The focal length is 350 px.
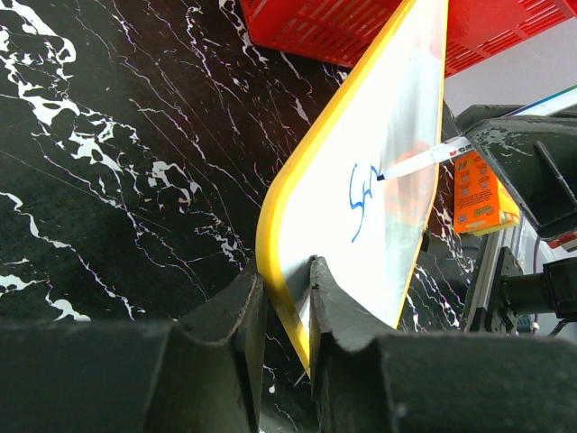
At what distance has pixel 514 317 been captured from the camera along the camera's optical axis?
562mm

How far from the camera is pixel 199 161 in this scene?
11.86 inches

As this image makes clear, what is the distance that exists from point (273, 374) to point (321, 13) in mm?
351

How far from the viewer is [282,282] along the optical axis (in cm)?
12.1

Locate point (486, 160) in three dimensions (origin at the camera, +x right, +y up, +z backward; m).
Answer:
(0.107, 0.032, -0.189)

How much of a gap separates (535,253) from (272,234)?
0.823 m

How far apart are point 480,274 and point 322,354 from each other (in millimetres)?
583

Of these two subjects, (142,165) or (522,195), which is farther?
(142,165)

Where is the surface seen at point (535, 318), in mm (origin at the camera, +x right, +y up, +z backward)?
(441, -178, -622)

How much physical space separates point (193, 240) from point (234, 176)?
0.246ft

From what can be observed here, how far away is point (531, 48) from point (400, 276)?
22.42 inches

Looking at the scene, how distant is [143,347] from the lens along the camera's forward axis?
1.37 inches

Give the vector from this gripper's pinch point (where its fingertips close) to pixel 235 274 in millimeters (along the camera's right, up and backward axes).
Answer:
(-43, -26, -143)

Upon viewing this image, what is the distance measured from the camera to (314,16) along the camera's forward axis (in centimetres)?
36.3

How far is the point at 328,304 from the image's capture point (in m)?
0.093

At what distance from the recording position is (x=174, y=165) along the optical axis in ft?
0.937

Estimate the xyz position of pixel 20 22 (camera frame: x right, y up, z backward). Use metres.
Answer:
(-0.189, 0.138, -0.244)

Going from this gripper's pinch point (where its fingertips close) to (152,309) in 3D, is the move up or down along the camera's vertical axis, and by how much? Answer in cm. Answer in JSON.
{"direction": "down", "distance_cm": 4.4}

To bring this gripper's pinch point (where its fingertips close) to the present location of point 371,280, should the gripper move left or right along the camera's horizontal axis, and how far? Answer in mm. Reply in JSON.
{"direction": "right", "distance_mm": 55}

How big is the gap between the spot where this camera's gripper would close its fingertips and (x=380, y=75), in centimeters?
11.4

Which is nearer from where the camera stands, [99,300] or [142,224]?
[99,300]

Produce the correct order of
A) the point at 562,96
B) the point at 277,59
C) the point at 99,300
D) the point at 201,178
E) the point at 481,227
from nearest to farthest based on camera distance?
the point at 562,96
the point at 99,300
the point at 201,178
the point at 277,59
the point at 481,227

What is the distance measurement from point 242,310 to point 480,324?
0.532 m

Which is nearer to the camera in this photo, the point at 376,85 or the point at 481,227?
the point at 376,85

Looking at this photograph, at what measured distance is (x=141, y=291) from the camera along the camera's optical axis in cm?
24.3

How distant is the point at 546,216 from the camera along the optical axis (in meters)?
0.202

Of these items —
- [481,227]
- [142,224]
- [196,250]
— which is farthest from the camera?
[481,227]
